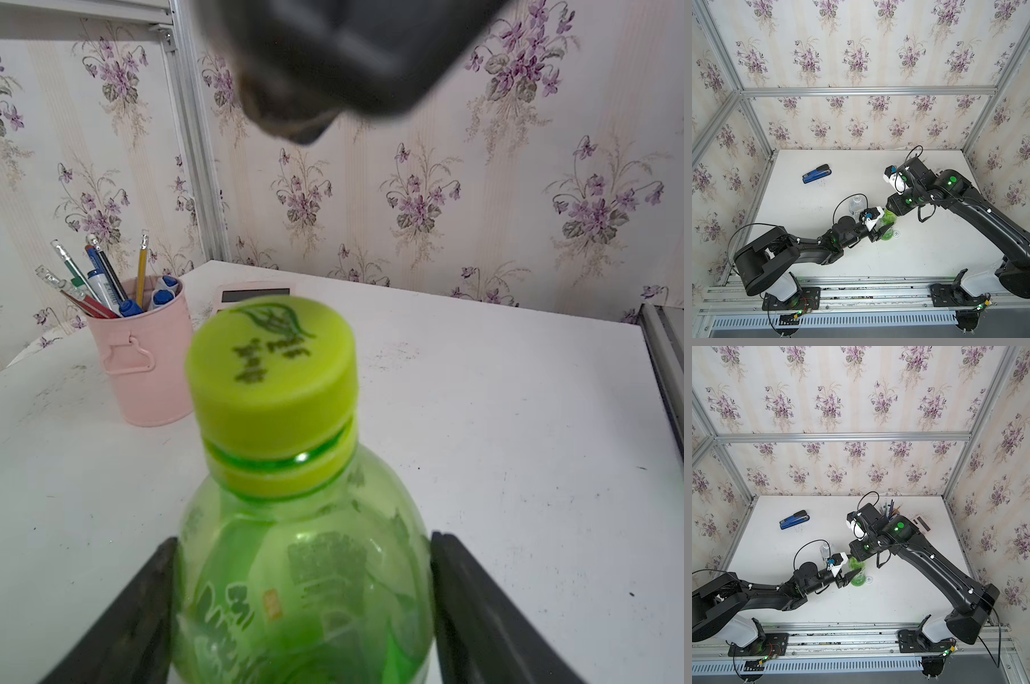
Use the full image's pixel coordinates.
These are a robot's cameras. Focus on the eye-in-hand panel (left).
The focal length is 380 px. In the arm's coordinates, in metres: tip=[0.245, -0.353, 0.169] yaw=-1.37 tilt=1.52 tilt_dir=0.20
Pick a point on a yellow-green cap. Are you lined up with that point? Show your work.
Yellow-green cap: pixel (272, 375)
Going straight down, the gripper lands at: (313, 554)
Offset right in the image: about -0.004 m
Offset up in the image: about -0.005 m, ignoring height (the point only appears above the landing spot because of the viewpoint)
Image right, in the arm's axes = (cos(yaw), sin(yaw)) = (cos(-1.37), sin(-1.37)) = (0.199, -0.980)
Image up, in the arm's axes = (-sin(yaw), cos(yaw)) = (0.980, 0.199)
Move = offset right * image right + offset up * image up = -0.004 * (0.199, -0.980) + (-0.005) * (0.980, 0.199) = (-0.006, 0.003) m
Goal = tip + move = (0.245, -0.353) + (-0.006, 0.003) = (0.239, -0.350) m
Length of the move = sqrt((-0.006)^2 + 0.003^2) = 0.007 m
Lined up (within 0.02 m)? 0.007 < 0.02, so yes
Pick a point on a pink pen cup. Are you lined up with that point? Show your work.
Pink pen cup: pixel (141, 360)
Going straight down, the gripper lands at: (313, 554)
Offset right in the image: about -0.160 m
Offset up in the image: about 0.236 m
Image right, in the arm's axes = (cos(yaw), sin(yaw)) = (cos(-1.37), sin(-1.37)) = (0.199, -0.980)
Image up, in the arm's axes = (-sin(yaw), cos(yaw)) = (0.980, 0.199)
Move = offset right * image right + offset up * image up = -0.160 * (0.199, -0.980) + 0.236 * (0.980, 0.199) = (0.199, 0.204) m
Goal = tip + move = (0.245, -0.353) + (0.199, 0.204) = (0.444, -0.149) m
Length of the move = sqrt(0.199^2 + 0.204^2) = 0.285 m
Lined up (within 0.02 m)? 0.285 >= 0.02, so no
